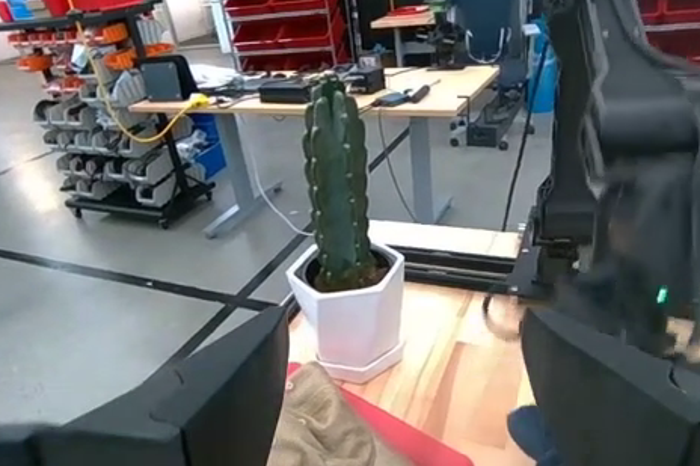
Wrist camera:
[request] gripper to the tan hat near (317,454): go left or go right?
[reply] left
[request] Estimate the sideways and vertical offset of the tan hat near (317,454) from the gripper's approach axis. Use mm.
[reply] 51 mm to the left; 248 mm down
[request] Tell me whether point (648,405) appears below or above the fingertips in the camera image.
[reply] below
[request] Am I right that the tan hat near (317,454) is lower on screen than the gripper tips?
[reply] yes
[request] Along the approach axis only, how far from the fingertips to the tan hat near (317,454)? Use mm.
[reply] approximately 229 mm
